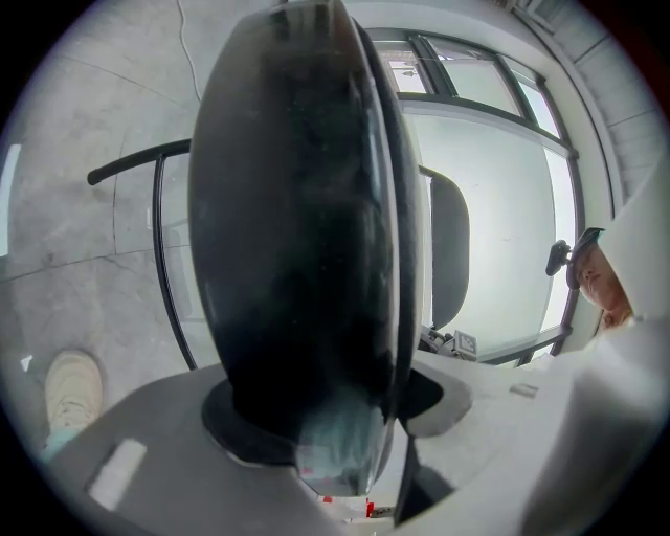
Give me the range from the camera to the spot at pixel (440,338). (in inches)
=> 12.4 inches
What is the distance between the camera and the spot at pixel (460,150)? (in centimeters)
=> 65.9 centimeters
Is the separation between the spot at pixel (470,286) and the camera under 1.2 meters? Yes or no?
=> yes
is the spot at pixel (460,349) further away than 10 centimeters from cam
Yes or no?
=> yes
